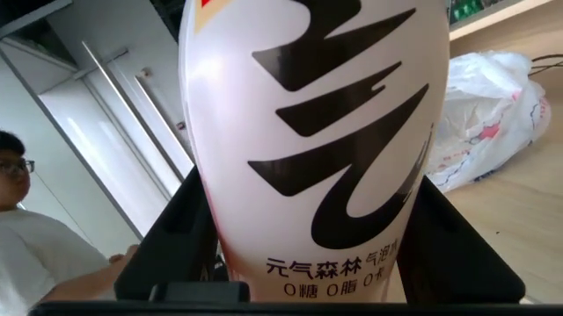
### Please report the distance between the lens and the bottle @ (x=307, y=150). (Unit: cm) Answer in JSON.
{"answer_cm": 6.0}

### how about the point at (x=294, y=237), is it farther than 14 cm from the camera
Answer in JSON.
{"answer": false}

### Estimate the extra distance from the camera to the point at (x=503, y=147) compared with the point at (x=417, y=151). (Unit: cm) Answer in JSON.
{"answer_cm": 31.1}

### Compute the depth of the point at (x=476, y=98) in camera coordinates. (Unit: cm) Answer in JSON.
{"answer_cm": 51.4}

